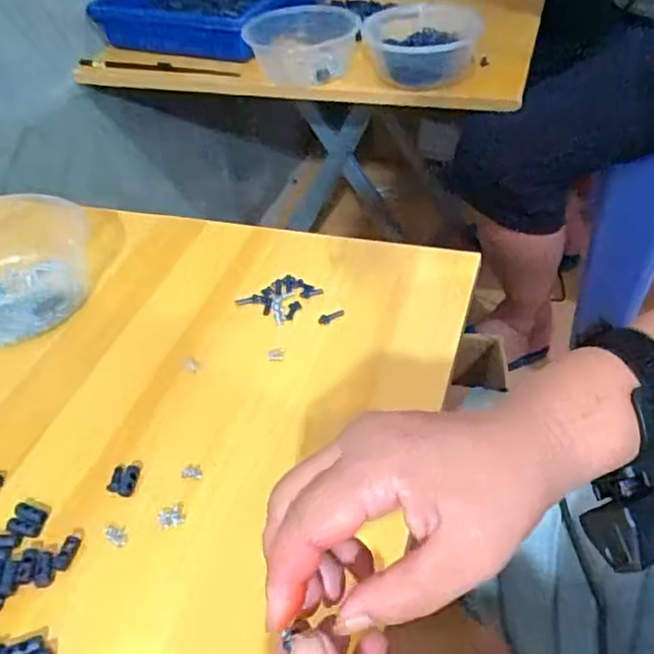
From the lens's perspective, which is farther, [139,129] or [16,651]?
[139,129]

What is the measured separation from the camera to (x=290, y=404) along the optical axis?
0.420 metres

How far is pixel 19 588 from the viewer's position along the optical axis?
1.157 ft

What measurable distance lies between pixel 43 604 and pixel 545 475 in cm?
26.5

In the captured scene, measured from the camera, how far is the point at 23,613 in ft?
1.127

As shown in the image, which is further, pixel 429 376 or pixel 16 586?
pixel 429 376

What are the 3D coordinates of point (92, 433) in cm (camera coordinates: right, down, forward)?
(-14.5, 6.7, 41.7)

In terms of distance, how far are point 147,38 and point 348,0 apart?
0.282 metres

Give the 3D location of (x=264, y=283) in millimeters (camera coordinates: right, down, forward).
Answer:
(-47, -34, 505)

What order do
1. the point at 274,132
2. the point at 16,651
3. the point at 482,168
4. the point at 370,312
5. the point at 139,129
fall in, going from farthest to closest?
1. the point at 274,132
2. the point at 139,129
3. the point at 482,168
4. the point at 370,312
5. the point at 16,651

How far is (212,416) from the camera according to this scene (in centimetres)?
41.7

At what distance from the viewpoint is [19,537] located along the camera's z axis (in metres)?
0.372

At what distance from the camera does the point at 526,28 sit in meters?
0.845

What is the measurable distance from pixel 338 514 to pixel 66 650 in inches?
7.32

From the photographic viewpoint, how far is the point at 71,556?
1.191 ft

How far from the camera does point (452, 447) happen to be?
23.5 cm

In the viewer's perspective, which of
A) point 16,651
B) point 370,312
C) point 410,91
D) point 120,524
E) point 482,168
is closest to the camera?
point 16,651

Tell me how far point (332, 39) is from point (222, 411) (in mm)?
539

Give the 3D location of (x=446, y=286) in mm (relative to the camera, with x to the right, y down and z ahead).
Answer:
(93, -31, 485)

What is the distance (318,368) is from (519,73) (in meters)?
0.640

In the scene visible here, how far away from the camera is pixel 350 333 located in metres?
0.460

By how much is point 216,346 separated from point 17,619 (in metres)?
0.197
